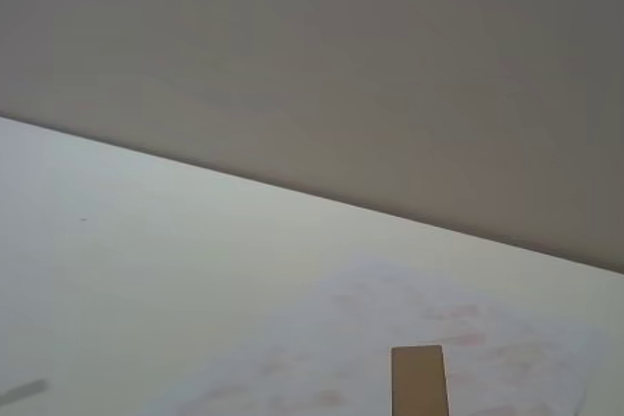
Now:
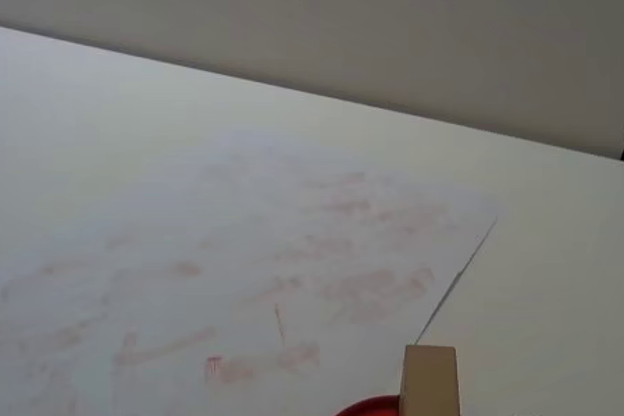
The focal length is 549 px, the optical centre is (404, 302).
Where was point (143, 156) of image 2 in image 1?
[283, 284]
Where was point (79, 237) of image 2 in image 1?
[238, 362]
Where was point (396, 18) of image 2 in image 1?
[504, 167]
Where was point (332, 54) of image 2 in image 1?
[442, 192]
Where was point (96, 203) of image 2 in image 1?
[248, 330]
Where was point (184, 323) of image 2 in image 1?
out of view
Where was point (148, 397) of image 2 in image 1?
out of view
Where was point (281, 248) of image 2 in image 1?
hidden
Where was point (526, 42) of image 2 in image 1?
[623, 193]
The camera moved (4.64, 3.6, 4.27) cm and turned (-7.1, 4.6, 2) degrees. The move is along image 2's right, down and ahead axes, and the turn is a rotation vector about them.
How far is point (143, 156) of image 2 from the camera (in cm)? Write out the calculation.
In image 1: (283, 284)
Lens distortion: small
With the camera's turn undone = (283, 284) rotated by (7.1, -4.6, -2) degrees = (232, 219)
Parallax in x = 232 − 143 = 89 px
Pixels from centre = 232 − 404 = -172 px
Depth = (focal length × move right − pixels from centre × move ahead) ÷ parallax = (549 × 4.64 − (-172) × 4.27) ÷ 89 = (2547.36 − (-734.44)) ÷ 89 = 3281.8 ÷ 89 = 36.9 cm
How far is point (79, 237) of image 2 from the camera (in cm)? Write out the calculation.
In image 1: (238, 362)
Lens distortion: small
With the camera's turn undone = (238, 362) rotated by (7.1, -4.6, -2) degrees = (191, 301)
Parallax in x = 191 − 79 = 112 px
Pixels from centre = 191 − 404 = -213 px
Depth = (focal length × move right − pixels from centre × move ahead) ÷ parallax = (549 × 4.64 − (-213) × 4.27) ÷ 112 = (2547.36 − (-909.51)) ÷ 112 = 3456.87 ÷ 112 = 30.9 cm
